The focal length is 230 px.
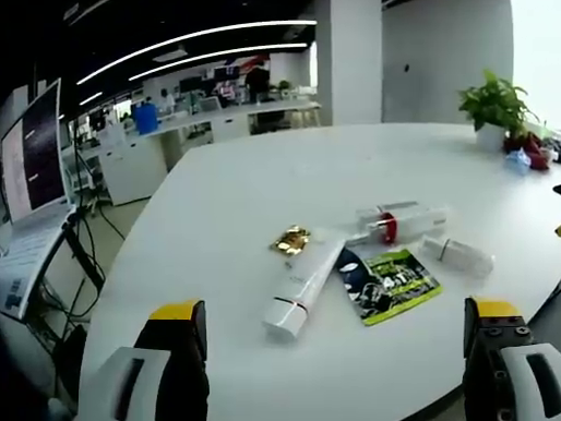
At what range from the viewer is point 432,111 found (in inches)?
90.61

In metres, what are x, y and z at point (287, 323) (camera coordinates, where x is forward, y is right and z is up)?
(0.222, 0.003, -0.118)

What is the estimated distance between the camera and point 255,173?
65.9 centimetres

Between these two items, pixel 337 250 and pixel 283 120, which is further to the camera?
pixel 283 120

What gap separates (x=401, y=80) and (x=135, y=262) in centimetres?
362.4

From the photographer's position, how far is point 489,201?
37.5 cm

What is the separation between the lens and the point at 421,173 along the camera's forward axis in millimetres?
538

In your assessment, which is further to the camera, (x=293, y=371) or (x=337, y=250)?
(x=337, y=250)

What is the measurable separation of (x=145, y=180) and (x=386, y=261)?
280.1 centimetres

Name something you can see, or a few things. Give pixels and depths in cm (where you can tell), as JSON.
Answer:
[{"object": "small white tube", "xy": [458, 253], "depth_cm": 25.2}, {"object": "potted plant", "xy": [493, 107], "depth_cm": 54.9}, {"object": "long white tube", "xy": [305, 287], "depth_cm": 25.7}, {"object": "green-and-black sachet", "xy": [390, 285], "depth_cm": 26.1}, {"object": "clear bottle", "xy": [397, 221]}, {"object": "white table", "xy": [283, 176], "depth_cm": 61.9}]

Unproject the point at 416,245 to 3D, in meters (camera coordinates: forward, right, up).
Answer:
(0.315, 0.211, -0.058)

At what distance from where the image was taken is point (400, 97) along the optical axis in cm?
279.2

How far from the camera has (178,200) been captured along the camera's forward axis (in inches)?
22.88

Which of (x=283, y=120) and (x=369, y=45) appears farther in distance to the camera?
(x=283, y=120)

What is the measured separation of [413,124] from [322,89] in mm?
1906

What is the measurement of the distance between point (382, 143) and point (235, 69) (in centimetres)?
470.6

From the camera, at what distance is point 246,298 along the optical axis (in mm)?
290

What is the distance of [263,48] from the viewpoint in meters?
4.987
